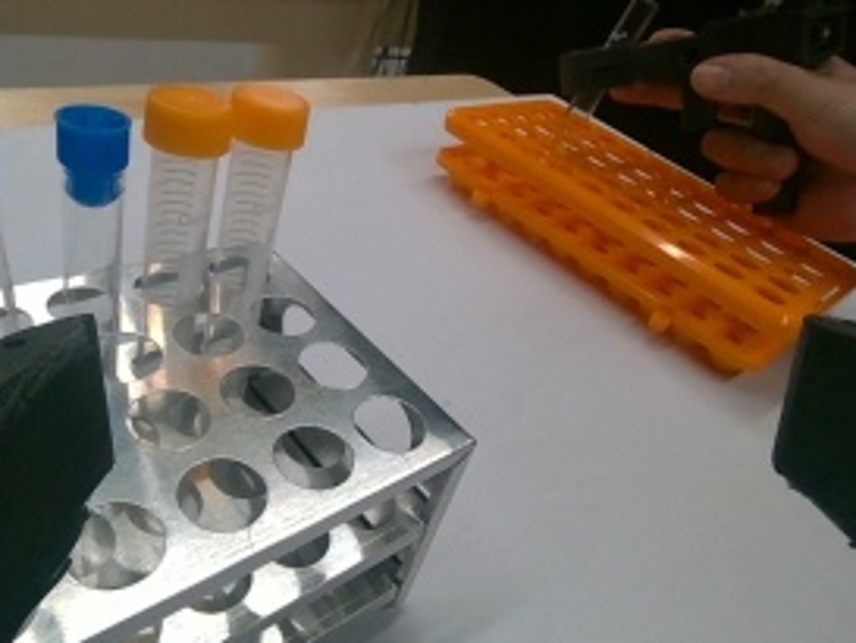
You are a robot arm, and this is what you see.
Query: Would 'it's to the left of the orange-capped tube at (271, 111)' be a correct hint for locating the blue cap at (89, 127) in this photo?
Result: Yes.
Query: If this photo were placed immediately to the left of another photo, would the orange rack at (722, 277) be closer to the join than to this photo's outer edge?
Result: Yes.
Query: If a scanner read the photo column by column starting from the right, which would it reach first: the orange-capped tube or the blue cap at (89, 127)?
Result: The orange-capped tube.
